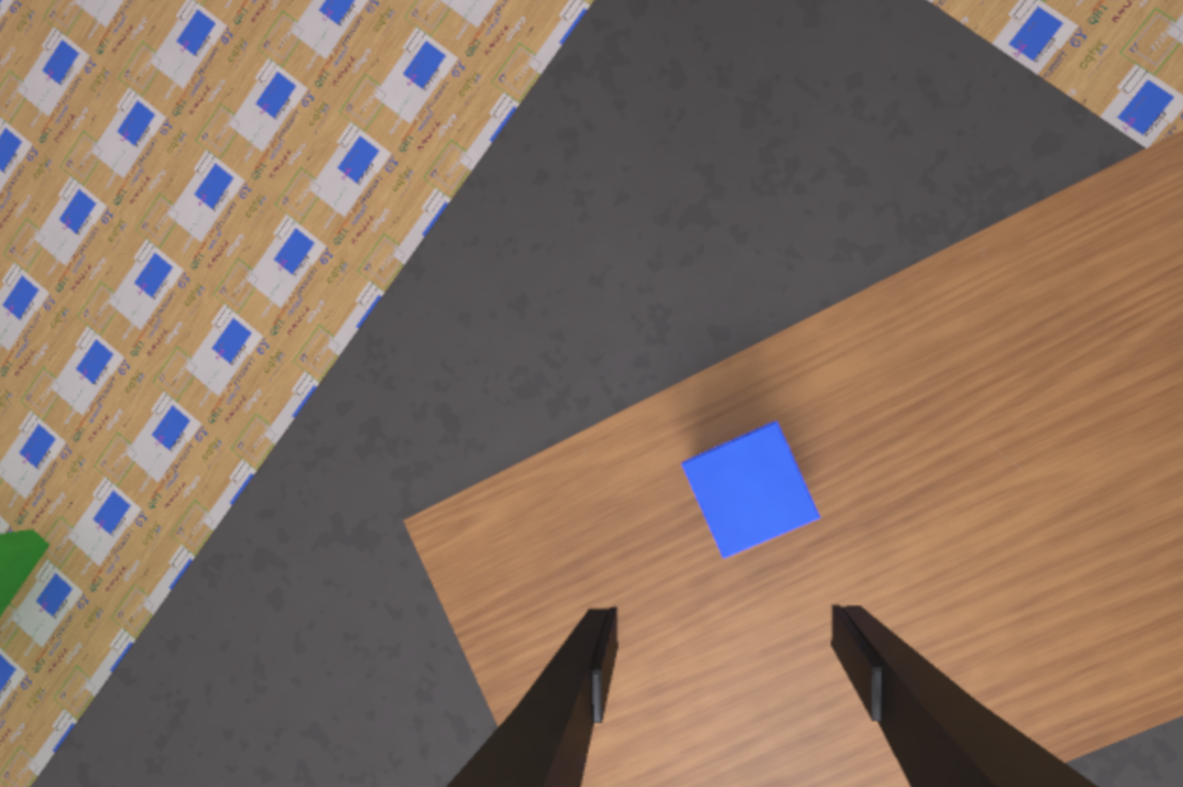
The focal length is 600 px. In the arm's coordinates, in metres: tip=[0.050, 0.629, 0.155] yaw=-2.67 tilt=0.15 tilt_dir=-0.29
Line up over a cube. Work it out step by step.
Cube: at (750, 490)
Going straight down, the gripper lands at: (733, 537)
Offset right in the picture ≈ 0.007 m
Offset up in the picture ≈ 0.025 m
Picture right, in the arm's axes = (cos(yaw), sin(yaw)) = (cos(-2.67), sin(-2.67)) = (-0.891, -0.454)
Picture up, in the arm's axes = (-sin(yaw), cos(yaw)) = (0.454, -0.891)
Move = offset right × picture right + offset up × picture up = 0.007 × (-0.891, -0.454) + 0.025 × (0.454, -0.891) = (0.005, -0.025) m
Target = tip + move = (0.050, 0.629) + (0.005, -0.025) = (0.055, 0.604) m
Distance to move = √(0.005² + (-0.025)²) = 0.025 m
Already lined up (within 0.02 m)? 0.025 ≥ 0.02, so no
